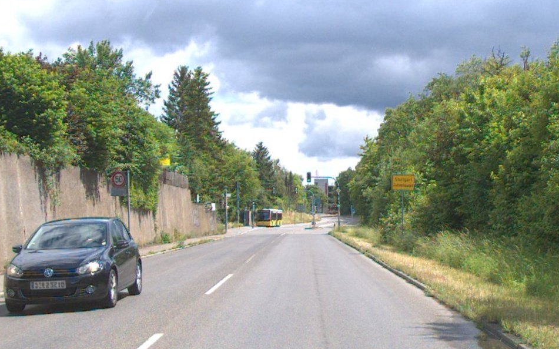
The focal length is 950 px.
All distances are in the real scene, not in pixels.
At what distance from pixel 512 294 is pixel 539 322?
5150mm

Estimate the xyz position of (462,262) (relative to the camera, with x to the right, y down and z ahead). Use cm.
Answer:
(518, 238, 2658)

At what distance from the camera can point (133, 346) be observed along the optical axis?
10.9 meters

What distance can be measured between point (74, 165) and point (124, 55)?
13075 millimetres

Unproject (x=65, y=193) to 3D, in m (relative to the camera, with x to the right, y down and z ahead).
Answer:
(-7.16, 0.61, 32.26)

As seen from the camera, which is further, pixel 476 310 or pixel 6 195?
pixel 6 195

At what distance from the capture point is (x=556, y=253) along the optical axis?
918 inches

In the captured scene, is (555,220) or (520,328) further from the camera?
(555,220)

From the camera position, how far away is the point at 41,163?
3145 centimetres

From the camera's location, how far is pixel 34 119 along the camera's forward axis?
31.2 metres

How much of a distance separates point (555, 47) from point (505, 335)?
18901 mm

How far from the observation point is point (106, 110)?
3865cm

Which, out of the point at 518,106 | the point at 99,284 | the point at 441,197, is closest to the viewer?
the point at 99,284

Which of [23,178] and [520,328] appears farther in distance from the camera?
[23,178]

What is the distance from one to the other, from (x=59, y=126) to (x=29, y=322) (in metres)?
18.6

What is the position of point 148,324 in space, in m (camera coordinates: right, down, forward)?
(-1.79, 1.96, 13.02)

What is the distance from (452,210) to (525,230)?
11.2 metres

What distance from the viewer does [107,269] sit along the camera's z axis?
16457 mm

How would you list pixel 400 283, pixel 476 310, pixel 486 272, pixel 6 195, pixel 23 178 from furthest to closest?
pixel 23 178 → pixel 6 195 → pixel 486 272 → pixel 400 283 → pixel 476 310

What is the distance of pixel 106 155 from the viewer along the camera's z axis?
38.1 metres

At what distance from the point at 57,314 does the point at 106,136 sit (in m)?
22.6

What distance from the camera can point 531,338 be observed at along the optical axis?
10.2m

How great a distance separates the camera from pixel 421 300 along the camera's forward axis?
663 inches
